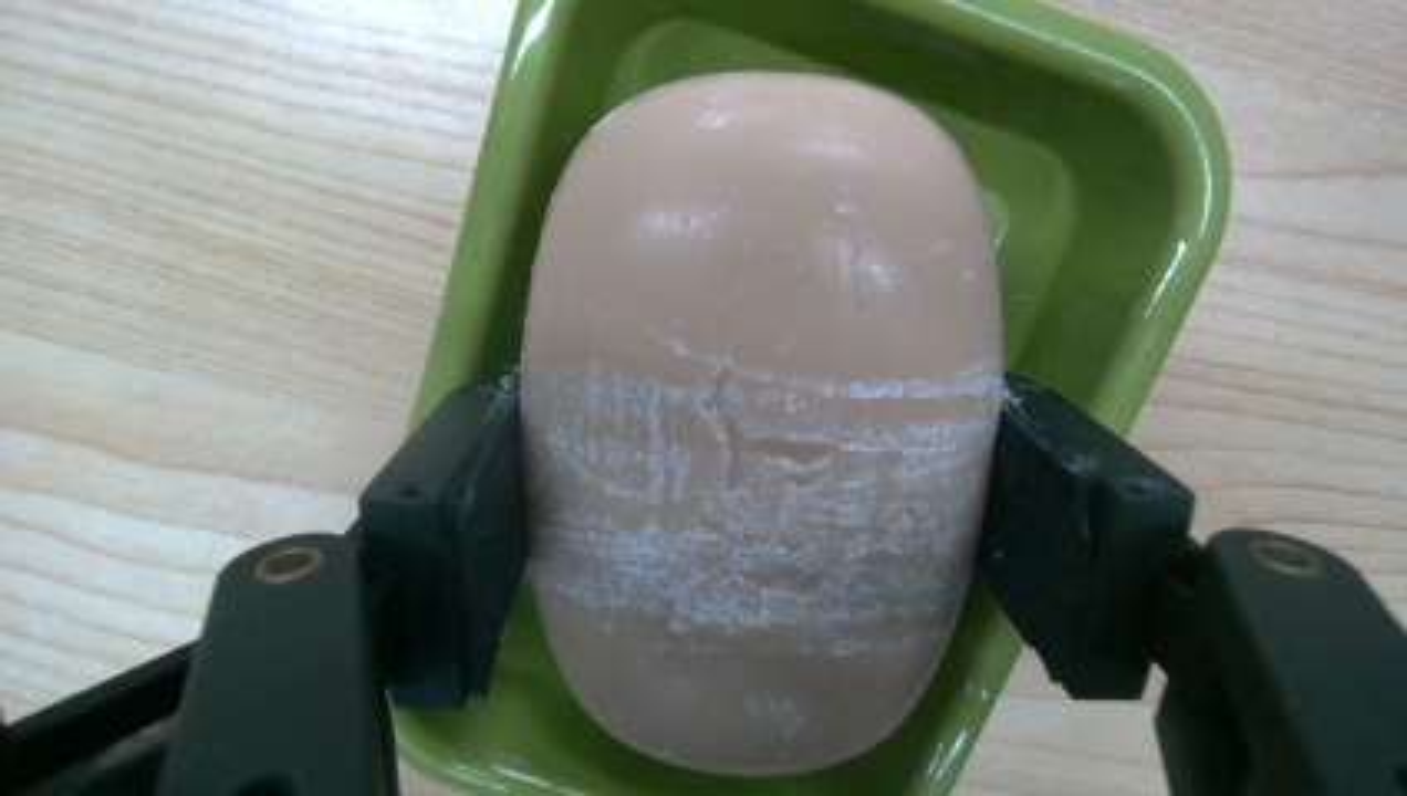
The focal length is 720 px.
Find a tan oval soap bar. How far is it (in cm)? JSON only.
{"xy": [764, 339], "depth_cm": 7.2}
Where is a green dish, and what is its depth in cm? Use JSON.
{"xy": [1076, 117], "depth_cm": 10.0}
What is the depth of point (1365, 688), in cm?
5.2
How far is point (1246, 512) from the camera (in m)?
0.138
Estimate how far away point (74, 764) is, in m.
0.058
